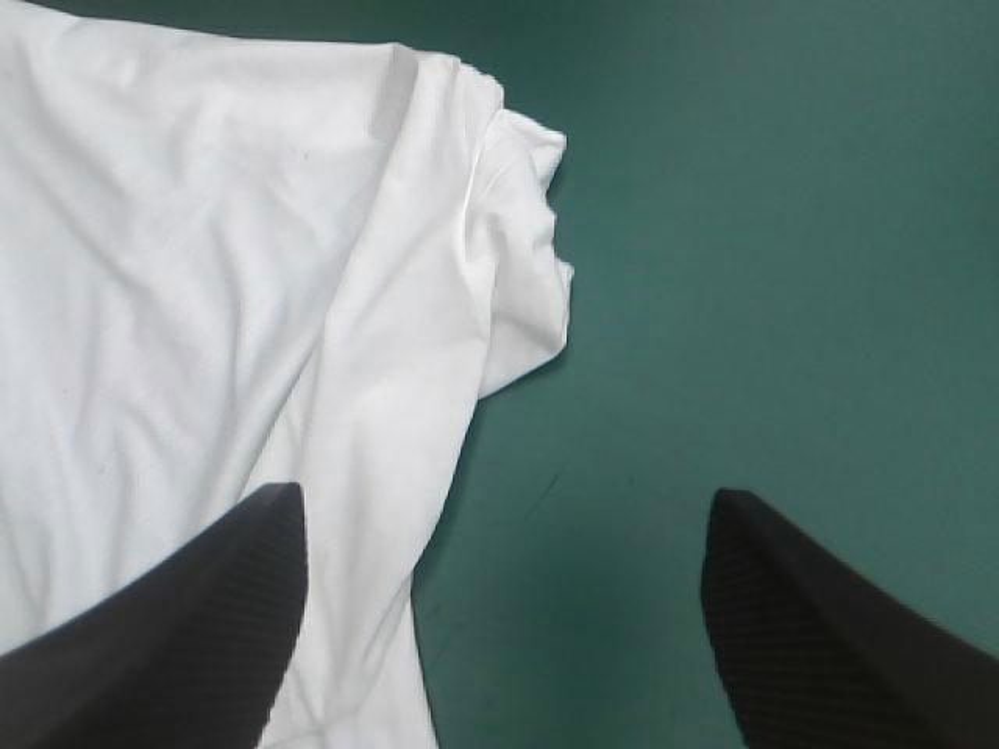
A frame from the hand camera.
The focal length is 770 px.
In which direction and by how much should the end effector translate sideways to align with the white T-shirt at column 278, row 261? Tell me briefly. 119 mm to the left or so.
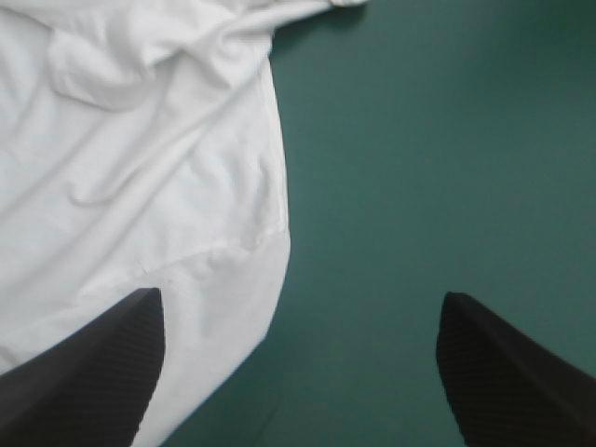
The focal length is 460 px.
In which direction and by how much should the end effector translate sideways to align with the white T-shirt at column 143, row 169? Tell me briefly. 120 mm to the left or so.
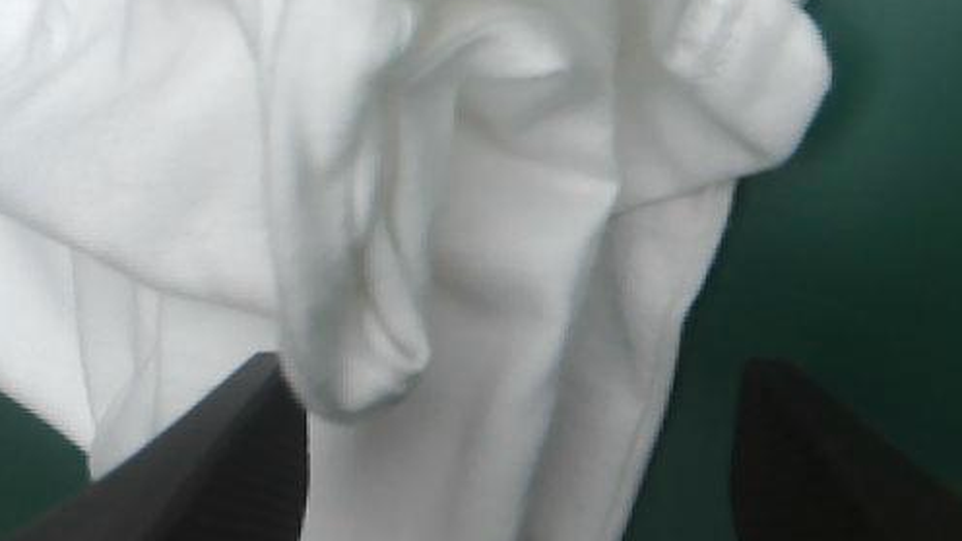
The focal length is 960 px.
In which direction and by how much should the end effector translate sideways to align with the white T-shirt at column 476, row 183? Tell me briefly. 7 mm to the left or so.
